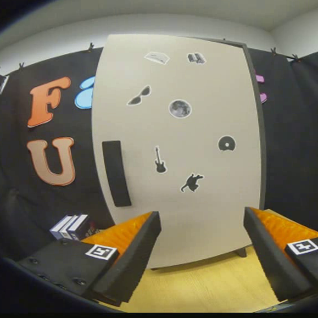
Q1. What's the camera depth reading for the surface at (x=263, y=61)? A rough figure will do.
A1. Roughly 925 millimeters.

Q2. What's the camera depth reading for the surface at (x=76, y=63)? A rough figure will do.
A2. Roughly 920 millimeters.

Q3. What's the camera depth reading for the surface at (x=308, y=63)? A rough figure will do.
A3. Roughly 758 millimeters.

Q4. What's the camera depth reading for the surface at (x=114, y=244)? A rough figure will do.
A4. Roughly 102 millimeters.

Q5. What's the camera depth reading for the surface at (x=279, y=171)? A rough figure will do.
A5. Roughly 985 millimeters.

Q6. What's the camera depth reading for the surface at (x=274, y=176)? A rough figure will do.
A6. Roughly 990 millimeters.

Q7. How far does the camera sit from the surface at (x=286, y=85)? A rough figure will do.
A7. Roughly 934 millimeters.

